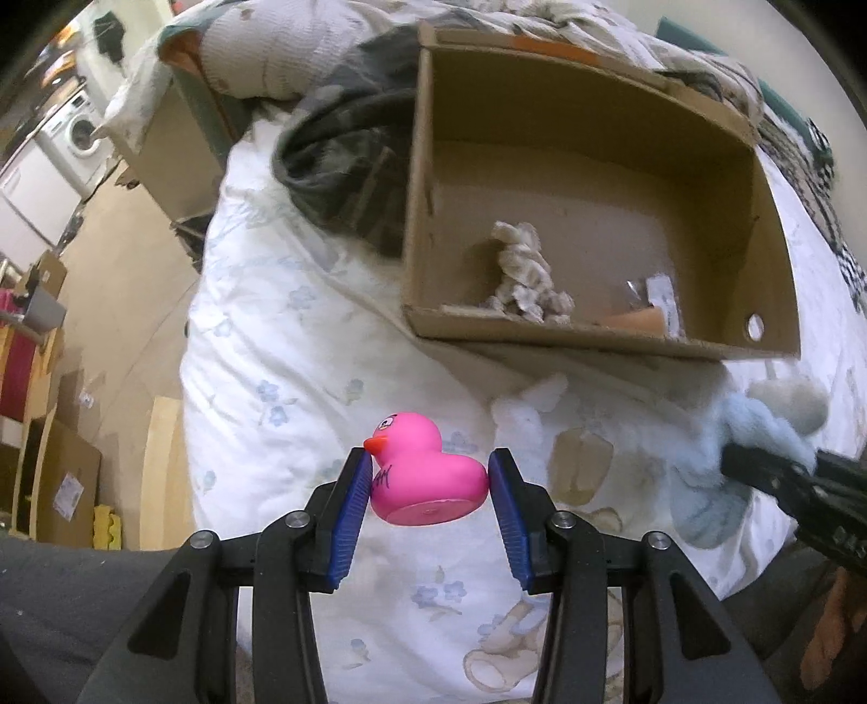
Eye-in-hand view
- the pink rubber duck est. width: 4 cm
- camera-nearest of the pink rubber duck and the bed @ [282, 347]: the pink rubber duck
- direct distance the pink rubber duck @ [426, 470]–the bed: 16 cm
